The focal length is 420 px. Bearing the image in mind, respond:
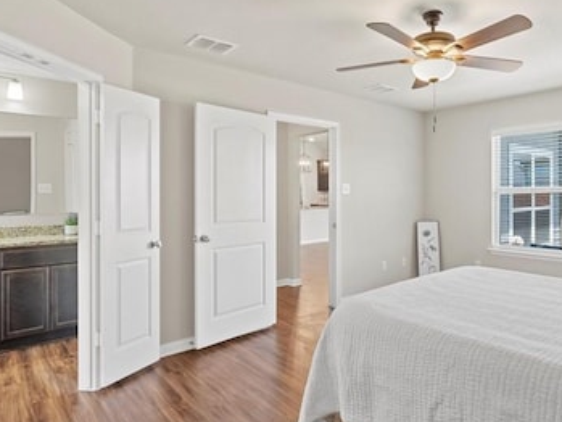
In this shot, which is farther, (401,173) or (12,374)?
(401,173)

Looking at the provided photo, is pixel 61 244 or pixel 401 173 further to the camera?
pixel 401 173

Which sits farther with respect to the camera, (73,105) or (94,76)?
(73,105)

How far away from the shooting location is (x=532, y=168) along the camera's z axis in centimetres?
453

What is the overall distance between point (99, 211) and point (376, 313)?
6.84 ft

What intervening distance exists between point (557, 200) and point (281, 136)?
149 inches

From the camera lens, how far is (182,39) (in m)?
3.32

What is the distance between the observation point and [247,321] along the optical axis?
4.12 metres

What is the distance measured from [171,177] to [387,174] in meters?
2.76

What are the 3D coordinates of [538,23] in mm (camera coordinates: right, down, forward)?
(1750, -1280, 2495)

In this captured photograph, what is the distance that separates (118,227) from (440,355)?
2451 millimetres

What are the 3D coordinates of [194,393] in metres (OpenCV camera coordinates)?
(-0.53, 1.20, 2.99)

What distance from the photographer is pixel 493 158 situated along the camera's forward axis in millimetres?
4819

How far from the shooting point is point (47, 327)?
4.24 meters

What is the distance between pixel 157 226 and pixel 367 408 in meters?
2.26

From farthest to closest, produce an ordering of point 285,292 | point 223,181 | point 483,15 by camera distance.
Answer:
point 285,292
point 223,181
point 483,15

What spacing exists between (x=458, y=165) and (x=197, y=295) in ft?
12.0

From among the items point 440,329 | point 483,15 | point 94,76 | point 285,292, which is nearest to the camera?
point 440,329

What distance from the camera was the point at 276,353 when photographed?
11.8 ft

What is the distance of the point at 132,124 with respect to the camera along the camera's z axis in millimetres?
3368

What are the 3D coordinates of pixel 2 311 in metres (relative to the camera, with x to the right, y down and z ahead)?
(-2.23, 0.82, 4.05)

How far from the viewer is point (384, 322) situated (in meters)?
1.98

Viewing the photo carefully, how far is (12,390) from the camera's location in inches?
128
